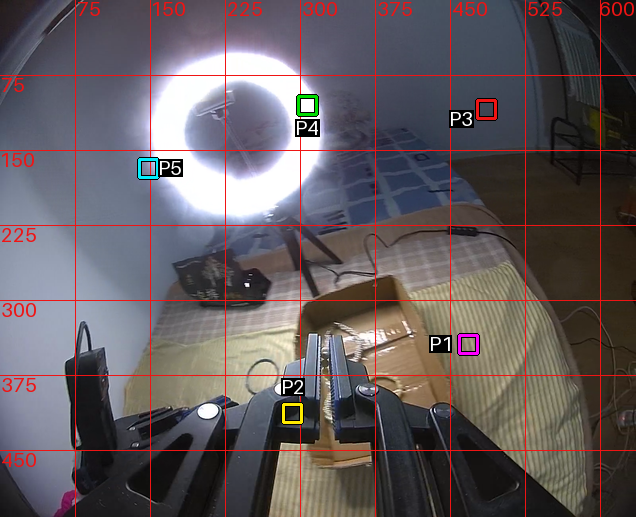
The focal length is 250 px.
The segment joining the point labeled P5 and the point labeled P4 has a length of 74 centimetres.
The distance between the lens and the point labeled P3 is 108 centimetres.
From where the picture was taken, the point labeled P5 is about 67 centimetres away.
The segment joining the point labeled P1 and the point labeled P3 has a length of 174 centimetres.
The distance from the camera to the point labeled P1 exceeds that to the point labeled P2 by 23 centimetres.
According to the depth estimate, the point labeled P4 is 28 centimetres from the camera.
